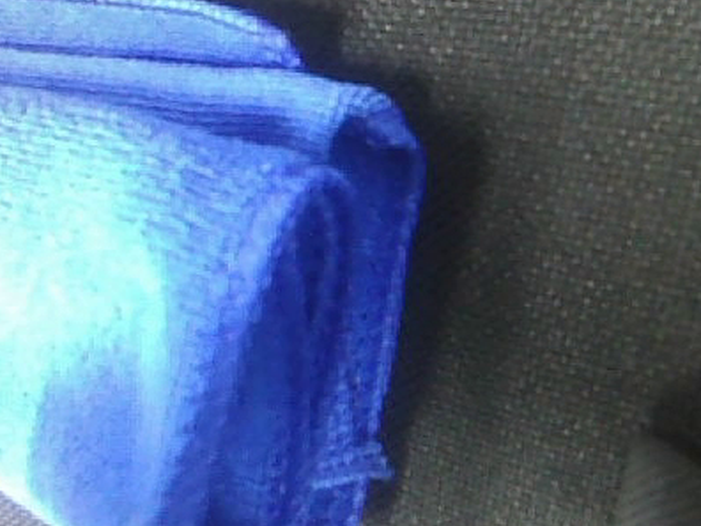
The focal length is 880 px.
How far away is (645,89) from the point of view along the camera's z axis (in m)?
0.115

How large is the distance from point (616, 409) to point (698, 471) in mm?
22

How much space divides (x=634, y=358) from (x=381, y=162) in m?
0.043

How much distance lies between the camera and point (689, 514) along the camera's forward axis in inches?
4.11

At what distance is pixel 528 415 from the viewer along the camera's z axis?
0.132 metres

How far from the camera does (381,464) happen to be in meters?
0.137

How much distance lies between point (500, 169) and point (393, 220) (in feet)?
0.053

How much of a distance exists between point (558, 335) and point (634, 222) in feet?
0.062

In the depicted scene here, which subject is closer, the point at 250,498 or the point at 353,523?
the point at 250,498

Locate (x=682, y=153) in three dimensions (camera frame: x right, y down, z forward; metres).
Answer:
(0.041, -0.014, 0.115)

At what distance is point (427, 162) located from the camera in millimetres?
128

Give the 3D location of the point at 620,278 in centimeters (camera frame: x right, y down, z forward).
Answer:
(3.6, 0.2, 12.2)

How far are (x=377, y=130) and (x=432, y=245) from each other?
0.068 ft

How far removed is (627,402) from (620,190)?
1.16 inches

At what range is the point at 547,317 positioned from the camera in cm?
12.7

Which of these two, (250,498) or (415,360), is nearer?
(250,498)

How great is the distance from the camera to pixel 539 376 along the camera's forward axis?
12.9cm

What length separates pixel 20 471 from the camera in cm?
11.4

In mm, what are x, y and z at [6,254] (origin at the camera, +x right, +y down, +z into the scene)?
(-46, -1, 115)

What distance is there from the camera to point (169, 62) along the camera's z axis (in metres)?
0.134
